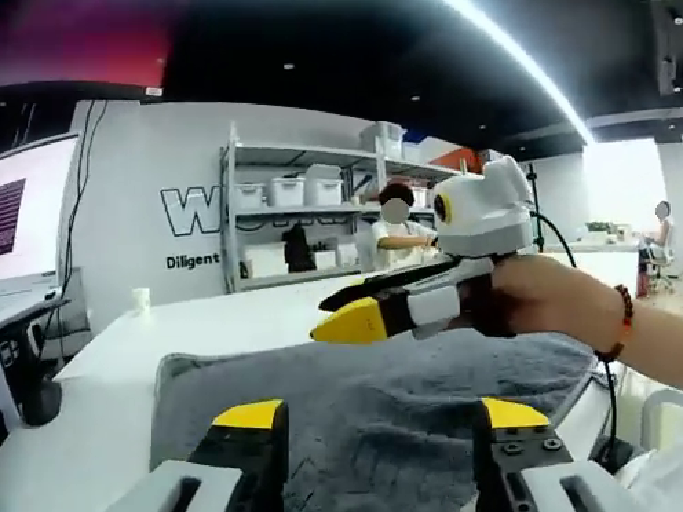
quick q: the surface at (x=590, y=281) farther from cam than the surface at (x=311, y=293)?

Nope.

Which has more distance from the camera: the surface at (x=576, y=409) or the surface at (x=265, y=119)?

The surface at (x=265, y=119).

Find the depth of the surface at (x=204, y=446).

Approximately 3 in.

Next, the distance between the surface at (x=265, y=119) and the surface at (x=186, y=169).

Approximately 39 in.

Distance to the surface at (x=186, y=169) exceeds distance to the surface at (x=375, y=425) by how much?

Approximately 88 in.

What is the direct line distance between the surface at (x=375, y=425) and the surface at (x=204, y=446)?

Approximately 6 in.

Compute the norm of the vector from the surface at (x=590, y=281) to the surface at (x=576, y=409).

Approximately 4 in.

